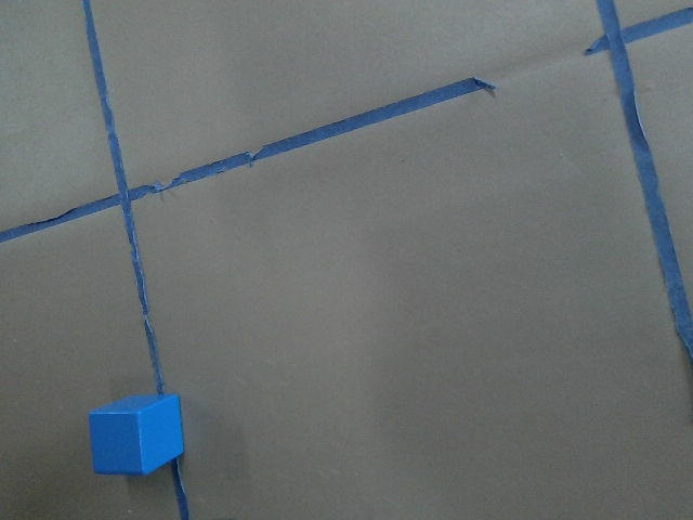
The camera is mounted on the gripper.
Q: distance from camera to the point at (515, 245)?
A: About 34.4cm from the camera.
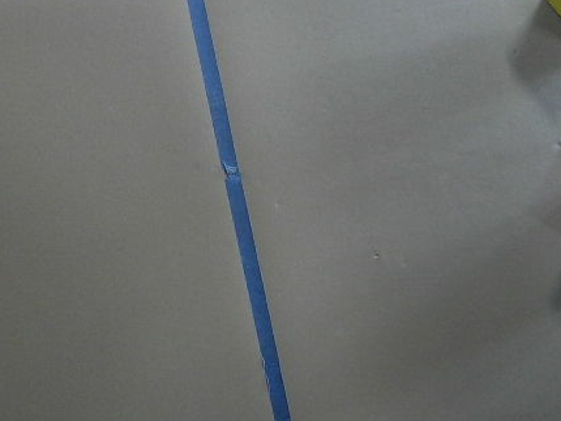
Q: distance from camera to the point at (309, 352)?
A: About 37.7cm from the camera.
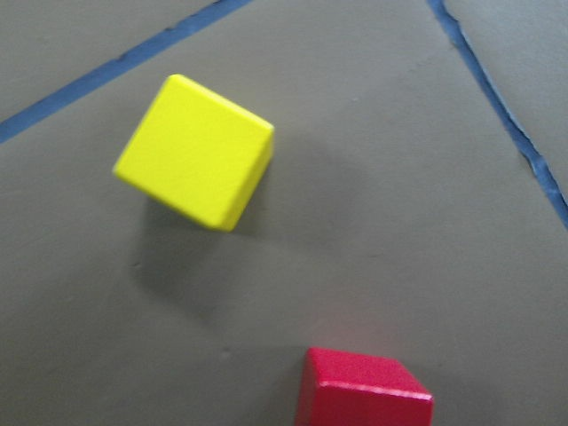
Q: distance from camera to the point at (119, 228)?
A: About 21.7cm from the camera.
